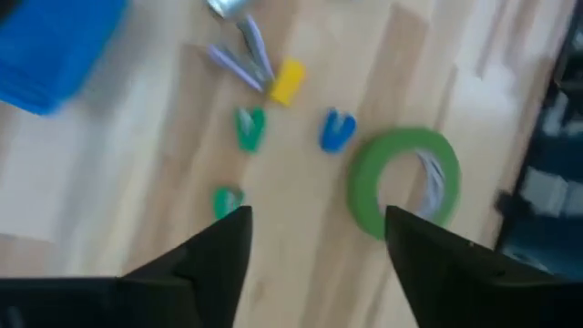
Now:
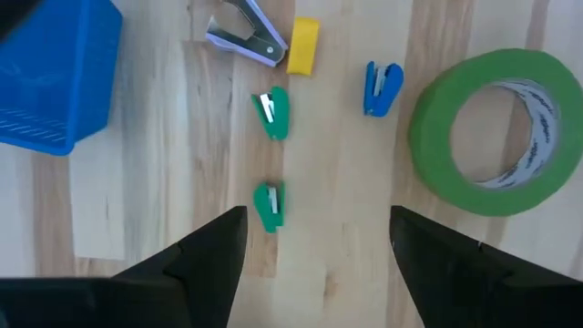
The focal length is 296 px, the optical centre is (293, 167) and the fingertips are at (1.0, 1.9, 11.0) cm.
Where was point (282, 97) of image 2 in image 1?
[260, 117]
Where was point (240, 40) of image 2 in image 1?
[237, 60]
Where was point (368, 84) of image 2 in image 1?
[330, 126]
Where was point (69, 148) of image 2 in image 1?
[43, 109]
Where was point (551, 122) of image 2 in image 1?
[440, 185]
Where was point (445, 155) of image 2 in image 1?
[372, 194]
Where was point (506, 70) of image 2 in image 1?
[421, 142]
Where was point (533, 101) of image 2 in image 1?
[431, 168]
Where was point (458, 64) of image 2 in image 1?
[392, 129]
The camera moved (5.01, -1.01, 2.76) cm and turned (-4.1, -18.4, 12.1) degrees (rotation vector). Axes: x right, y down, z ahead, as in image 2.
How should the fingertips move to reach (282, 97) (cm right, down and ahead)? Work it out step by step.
Same point in image 1: (260, 117)
Lens distortion: small
Without the rotation = (260, 117) rotated by (4.1, 18.4, -12.1) degrees = (343, 92)
Parallax in x = 343 − 282 = 61 px
Pixels from centre = 343 − 293 = 50 px
Depth = (focal length × move right − pixels from centre × move ahead) / parallax = (296 × 5.01 − 50 × 2.76) / 61 = (1482.96 − 138) / 61 = 1344.96 / 61 = 22.0 cm
Right of the camera = (x − centre x) × depth / focal length = (282 − 293) × 22.0 / 296 = -0.8 cm
Down from the camera = (y − centre y) × depth / focal length = (97 − 167) × 22.0 / 296 = -5.2 cm
From the fingertips = (right, down, depth) − fingertips = (-0.8, -5.2, 22.0) − (1.0, 1.9, 11.0) = (-1.8, -7.1, 11.0) cm
Between the fingers? no
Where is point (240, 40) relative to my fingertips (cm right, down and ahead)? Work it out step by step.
Same point in image 1: (237, 60)
Lens distortion: small
Without the rotation = (237, 60) rotated by (4.1, 18.4, -12.1) degrees = (308, 42)
Parallax in x = 308 − 240 = 68 px
Pixels from centre = 308 − 293 = 15 px
Depth = (focal length × move right − pixels from centre × move ahead) / parallax = (296 × 5.01 − 15 × 2.76) / 68 = (1482.96 − 41.4) / 68 = 1441.56 / 68 = 21.2 cm
Right of the camera = (x − centre x) × depth / focal length = (240 − 293) × 21.2 / 296 = -3.8 cm
Down from the camera = (y − centre y) × depth / focal length = (40 − 167) × 21.2 / 296 = -9.1 cm
From the fingertips = (right, down, depth) − fingertips = (-3.8, -9.1, 21.2) − (1.0, 1.9, 11.0) = (-4.8, -11.0, 10.2) cm
Between the fingers? no
